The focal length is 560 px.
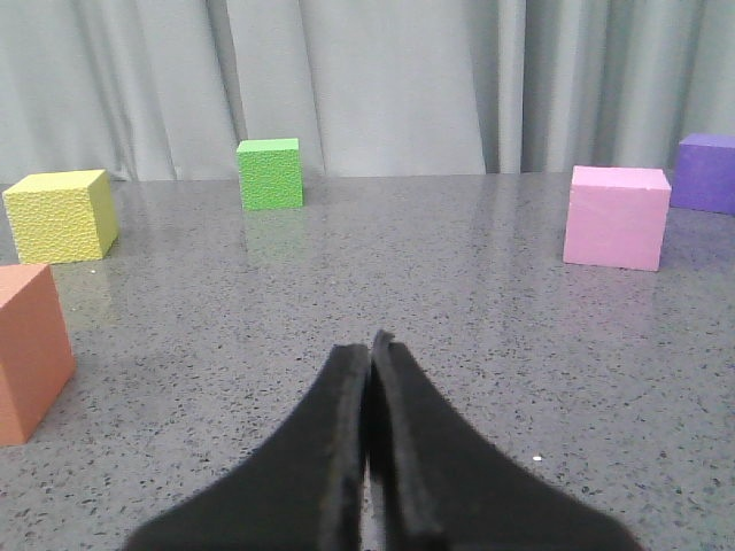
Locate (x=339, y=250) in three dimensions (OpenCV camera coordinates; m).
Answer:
(-0.024, 0.001, 0.457)

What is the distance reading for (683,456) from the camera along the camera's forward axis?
22.7 cm

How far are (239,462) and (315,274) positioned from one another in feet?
0.629

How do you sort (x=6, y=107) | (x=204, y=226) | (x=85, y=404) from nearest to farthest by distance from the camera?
(x=85, y=404) < (x=204, y=226) < (x=6, y=107)

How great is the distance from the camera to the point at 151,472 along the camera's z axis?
0.753ft

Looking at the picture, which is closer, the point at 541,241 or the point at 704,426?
the point at 704,426

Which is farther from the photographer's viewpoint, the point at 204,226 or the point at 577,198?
the point at 204,226

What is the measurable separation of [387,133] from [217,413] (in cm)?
48.1

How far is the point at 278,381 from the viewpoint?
0.286 meters

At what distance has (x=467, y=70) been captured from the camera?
65.1 cm

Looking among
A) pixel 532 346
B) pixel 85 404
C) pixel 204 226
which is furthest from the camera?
pixel 204 226

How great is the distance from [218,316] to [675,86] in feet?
1.983

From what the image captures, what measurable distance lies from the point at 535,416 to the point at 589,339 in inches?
3.16

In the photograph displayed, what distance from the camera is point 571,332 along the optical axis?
0.322m

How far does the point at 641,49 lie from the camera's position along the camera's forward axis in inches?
25.49

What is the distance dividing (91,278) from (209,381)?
18.8cm

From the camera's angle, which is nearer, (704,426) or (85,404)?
(704,426)

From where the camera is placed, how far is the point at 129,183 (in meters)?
0.704

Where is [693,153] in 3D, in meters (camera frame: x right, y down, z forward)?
(0.292, -0.087, 0.510)

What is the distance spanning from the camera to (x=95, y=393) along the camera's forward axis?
282 mm

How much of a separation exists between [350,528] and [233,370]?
239 mm

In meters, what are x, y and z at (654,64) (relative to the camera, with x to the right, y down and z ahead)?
(0.324, -0.210, 0.645)

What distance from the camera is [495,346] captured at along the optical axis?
0.311 meters
